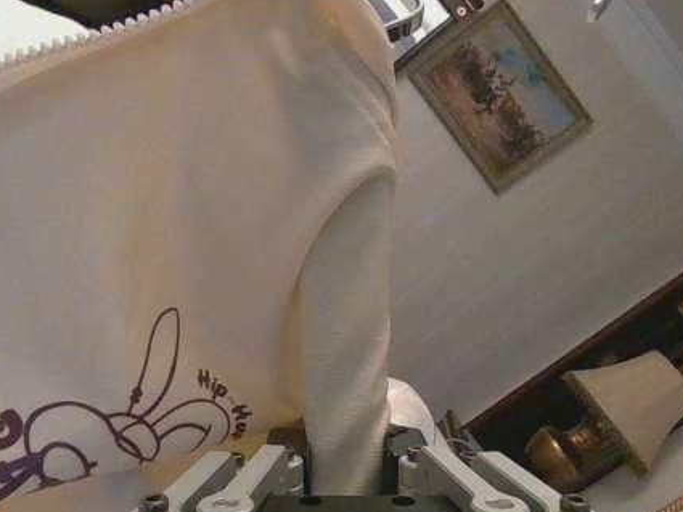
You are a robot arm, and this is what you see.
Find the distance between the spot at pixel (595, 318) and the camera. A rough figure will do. About 361 centimeters
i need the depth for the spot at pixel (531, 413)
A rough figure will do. About 348 centimeters
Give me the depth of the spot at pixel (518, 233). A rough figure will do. About 357 centimeters
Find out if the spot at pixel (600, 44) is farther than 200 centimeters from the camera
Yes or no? Yes
